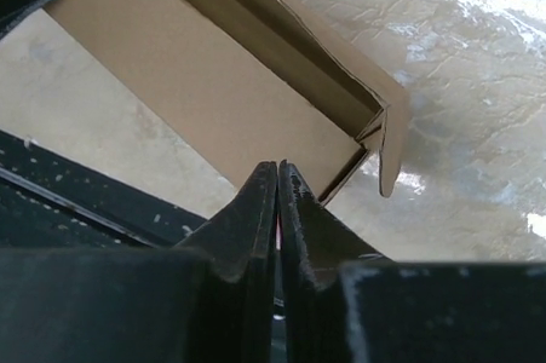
the plain brown cardboard paper box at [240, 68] L-R distance from jaws: 1.6 centimetres left
the plain brown cardboard paper box along-axis offset from the jaw tips: 6.1 centimetres
